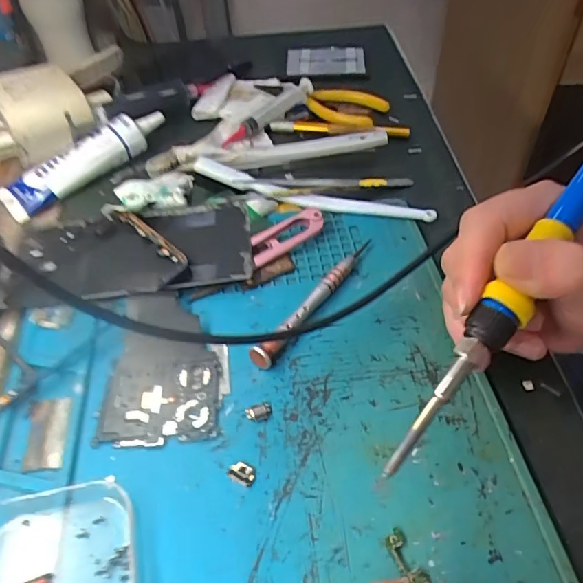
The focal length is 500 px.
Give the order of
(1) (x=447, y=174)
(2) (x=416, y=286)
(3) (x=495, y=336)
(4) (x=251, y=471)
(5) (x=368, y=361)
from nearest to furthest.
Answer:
1. (3) (x=495, y=336)
2. (4) (x=251, y=471)
3. (5) (x=368, y=361)
4. (2) (x=416, y=286)
5. (1) (x=447, y=174)

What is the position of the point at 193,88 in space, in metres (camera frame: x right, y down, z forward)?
(-0.085, -0.177, 0.443)

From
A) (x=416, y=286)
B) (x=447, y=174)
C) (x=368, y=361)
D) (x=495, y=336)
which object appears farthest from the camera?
(x=447, y=174)

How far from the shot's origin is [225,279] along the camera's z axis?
0.987 ft

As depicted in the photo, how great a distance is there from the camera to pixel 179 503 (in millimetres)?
223

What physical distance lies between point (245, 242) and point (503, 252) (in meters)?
0.171

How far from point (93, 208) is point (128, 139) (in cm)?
6.3

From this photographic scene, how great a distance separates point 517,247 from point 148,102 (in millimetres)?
348

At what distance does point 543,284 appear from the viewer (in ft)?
0.624

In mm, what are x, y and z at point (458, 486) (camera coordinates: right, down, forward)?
(75, 87, 218)

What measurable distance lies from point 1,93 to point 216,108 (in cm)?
16.3

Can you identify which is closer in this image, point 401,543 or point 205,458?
point 401,543

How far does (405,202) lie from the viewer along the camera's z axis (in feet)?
1.151

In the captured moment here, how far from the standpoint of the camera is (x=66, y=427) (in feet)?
0.820

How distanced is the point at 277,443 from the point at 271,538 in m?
0.043

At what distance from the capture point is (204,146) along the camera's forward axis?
15.75 inches

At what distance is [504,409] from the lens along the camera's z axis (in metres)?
0.244

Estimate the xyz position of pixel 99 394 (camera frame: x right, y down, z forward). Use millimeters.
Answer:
(-99, 54, 259)

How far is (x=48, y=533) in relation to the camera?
21.0 centimetres

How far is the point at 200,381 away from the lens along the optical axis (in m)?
0.262

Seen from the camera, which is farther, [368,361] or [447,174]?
[447,174]

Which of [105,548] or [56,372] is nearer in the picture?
[105,548]

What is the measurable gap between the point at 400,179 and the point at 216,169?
13.5cm
